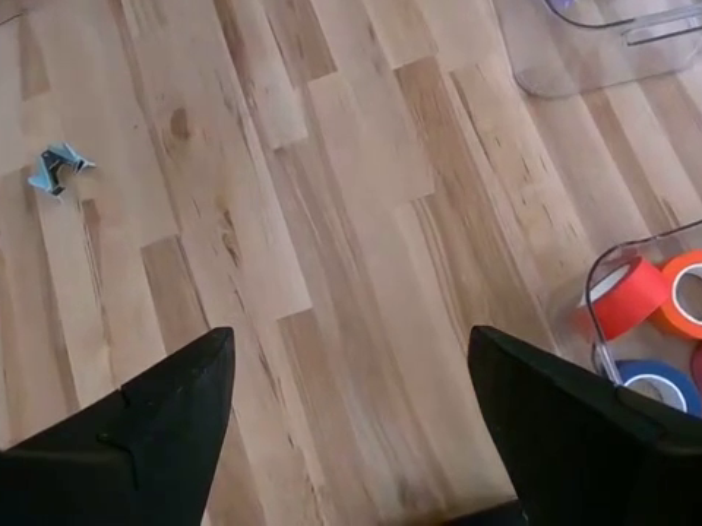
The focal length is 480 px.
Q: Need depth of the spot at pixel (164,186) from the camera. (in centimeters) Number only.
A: 41.8
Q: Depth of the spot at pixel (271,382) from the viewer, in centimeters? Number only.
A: 38.1
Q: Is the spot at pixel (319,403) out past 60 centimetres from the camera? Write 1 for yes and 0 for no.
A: 0
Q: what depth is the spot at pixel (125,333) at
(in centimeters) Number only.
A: 39.6
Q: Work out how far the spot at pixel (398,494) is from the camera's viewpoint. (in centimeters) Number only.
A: 36.0
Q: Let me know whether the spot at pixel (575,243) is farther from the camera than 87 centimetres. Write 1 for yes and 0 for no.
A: 0
